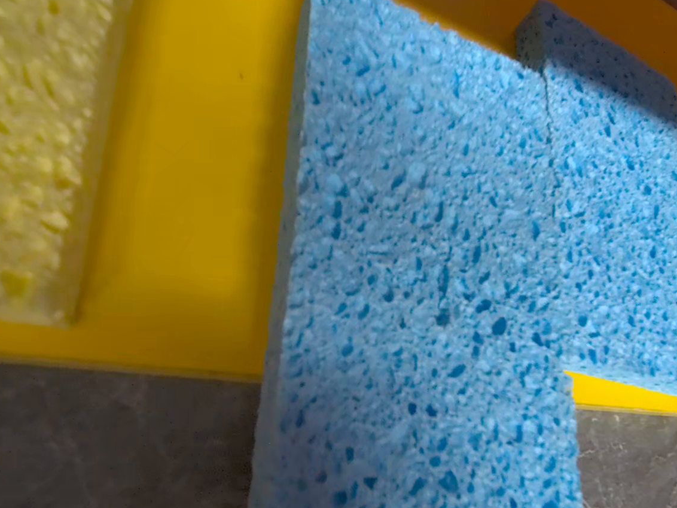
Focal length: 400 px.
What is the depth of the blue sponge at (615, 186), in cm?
13.4
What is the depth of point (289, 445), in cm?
7.4
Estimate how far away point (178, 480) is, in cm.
8.9
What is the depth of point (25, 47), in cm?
6.8
